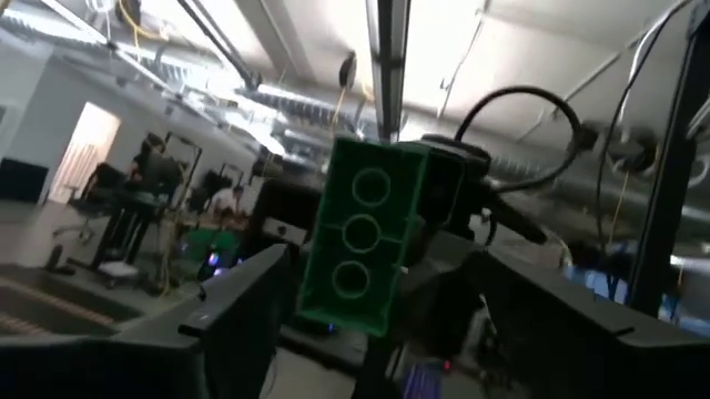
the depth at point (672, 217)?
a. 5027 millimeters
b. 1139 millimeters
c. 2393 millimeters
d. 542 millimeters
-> d.
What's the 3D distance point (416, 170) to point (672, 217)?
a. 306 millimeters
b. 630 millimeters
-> b.
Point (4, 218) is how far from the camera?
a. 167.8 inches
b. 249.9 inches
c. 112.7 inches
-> a.
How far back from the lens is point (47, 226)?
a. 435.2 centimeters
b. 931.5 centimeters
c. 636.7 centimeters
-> a.
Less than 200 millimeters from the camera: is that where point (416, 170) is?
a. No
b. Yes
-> b.
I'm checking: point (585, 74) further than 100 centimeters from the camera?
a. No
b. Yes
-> b.
